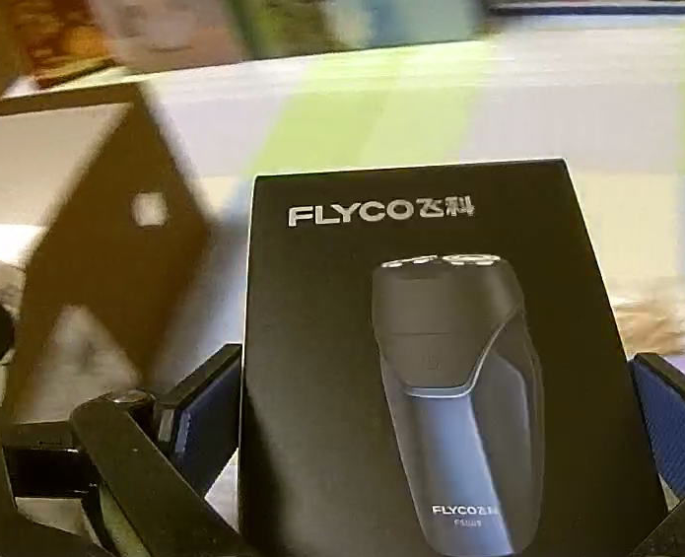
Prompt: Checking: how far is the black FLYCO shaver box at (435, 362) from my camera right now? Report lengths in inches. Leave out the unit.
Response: 5.1

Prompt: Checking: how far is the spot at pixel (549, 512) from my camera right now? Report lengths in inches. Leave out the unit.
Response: 4.3

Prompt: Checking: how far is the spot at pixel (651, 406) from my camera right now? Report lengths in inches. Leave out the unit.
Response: 4.6

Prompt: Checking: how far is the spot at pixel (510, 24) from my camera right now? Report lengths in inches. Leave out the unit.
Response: 21.7

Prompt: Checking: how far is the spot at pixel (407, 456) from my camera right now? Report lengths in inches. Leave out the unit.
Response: 4.7

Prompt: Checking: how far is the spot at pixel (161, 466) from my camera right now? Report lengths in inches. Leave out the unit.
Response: 3.2

